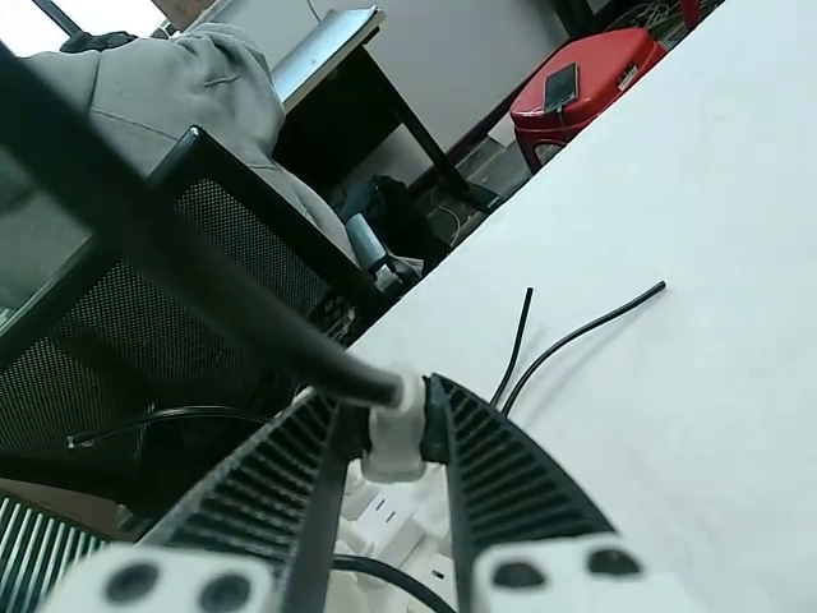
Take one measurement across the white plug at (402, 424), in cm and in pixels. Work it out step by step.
Physical span ≈ 1.2 cm
Opposite edges: (369, 424), (424, 424)
Span in pixels = 424 - 369 = 55 px
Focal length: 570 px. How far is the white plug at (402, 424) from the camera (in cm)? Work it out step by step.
Distance from the camera = focal length · physical span / span in pixels = 570 · 1.2 / 55 = 12.4 cm
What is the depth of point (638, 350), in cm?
29.4
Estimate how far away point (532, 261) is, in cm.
38.9
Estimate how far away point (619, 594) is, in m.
0.07
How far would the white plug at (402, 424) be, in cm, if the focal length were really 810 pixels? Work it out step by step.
Distance from the camera = focal length · physical span / span in pixels = 810 · 1.2 / 55 = 17.7 cm
